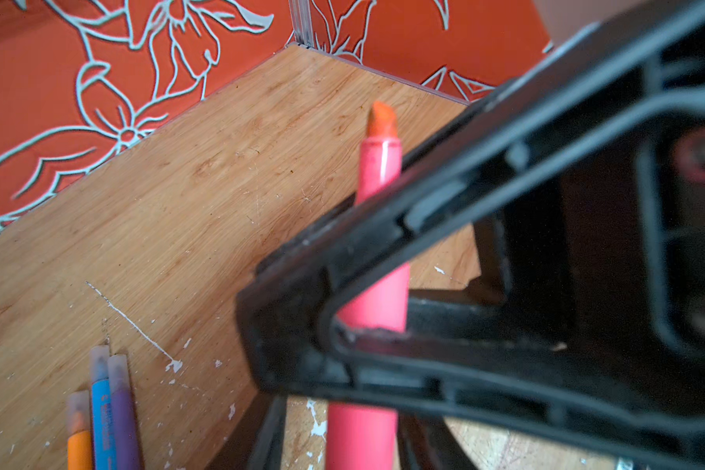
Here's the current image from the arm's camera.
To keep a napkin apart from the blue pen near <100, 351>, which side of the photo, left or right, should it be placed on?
right

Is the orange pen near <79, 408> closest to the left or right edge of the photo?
left

